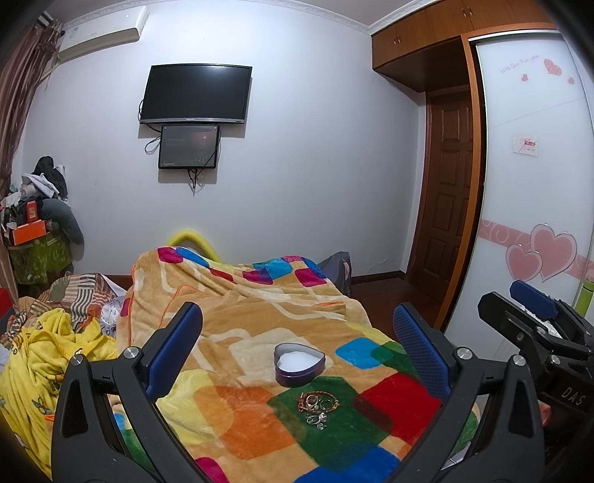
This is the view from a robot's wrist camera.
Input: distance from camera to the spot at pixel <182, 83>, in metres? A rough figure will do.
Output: Roughly 1.10 metres.
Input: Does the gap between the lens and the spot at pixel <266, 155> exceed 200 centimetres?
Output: No.
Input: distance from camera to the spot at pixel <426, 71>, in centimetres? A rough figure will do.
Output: Roughly 132 centimetres.
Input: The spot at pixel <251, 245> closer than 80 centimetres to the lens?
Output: No.
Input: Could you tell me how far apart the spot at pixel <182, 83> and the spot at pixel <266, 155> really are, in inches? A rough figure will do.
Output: Roughly 32 inches.
